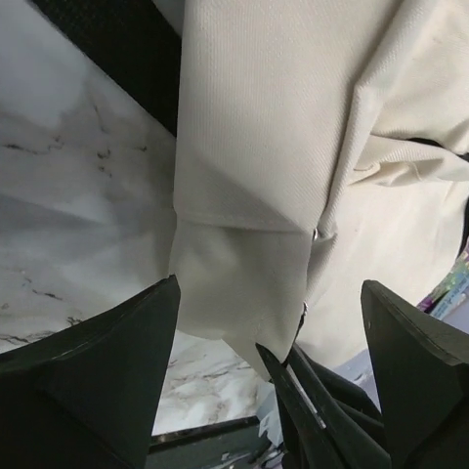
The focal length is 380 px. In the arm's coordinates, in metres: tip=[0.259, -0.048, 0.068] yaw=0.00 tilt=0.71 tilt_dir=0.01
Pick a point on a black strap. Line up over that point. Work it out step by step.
Black strap: pixel (125, 36)
Spot straight below the gripper: (267, 286)
Offset right in the picture ≈ -0.007 m
Offset up in the picture ≈ 0.079 m
Picture right, in the arm's axes = (cos(yaw), sin(yaw)) = (cos(0.00), sin(0.00)) = (1.000, 0.000)
Picture up, in the arm's axes = (-sin(yaw), cos(yaw)) = (0.000, 1.000)
Move = offset right × picture right + offset up × picture up = -0.007 × (1.000, 0.000) + 0.079 × (0.000, 1.000) = (-0.007, 0.079) m
Target = tip + move = (0.259, -0.048) + (-0.007, 0.079) = (0.252, 0.031) m
Distance to move = √((-0.007)² + 0.079²) = 0.079 m
Lined up before moving (within 0.02 m)? 0.079 ≥ 0.02, so no
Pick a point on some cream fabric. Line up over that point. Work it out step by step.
Cream fabric: pixel (306, 97)
Spot straight below the gripper: (267, 286)
Offset right in the picture ≈ 0.032 m
Offset up in the picture ≈ 0.061 m
Picture right, in the arm's axes = (cos(yaw), sin(yaw)) = (cos(0.00), sin(0.00)) = (1.000, 0.000)
Picture up, in the arm's axes = (-sin(yaw), cos(yaw)) = (0.000, 1.000)
Move = offset right × picture right + offset up × picture up = 0.032 × (1.000, 0.000) + 0.061 × (0.000, 1.000) = (0.032, 0.061) m
Target = tip + move = (0.259, -0.048) + (0.032, 0.061) = (0.291, 0.013) m
Distance to move = √(0.032² + 0.061²) = 0.069 m
Lined up before moving (within 0.02 m)? 0.069 ≥ 0.02, so no
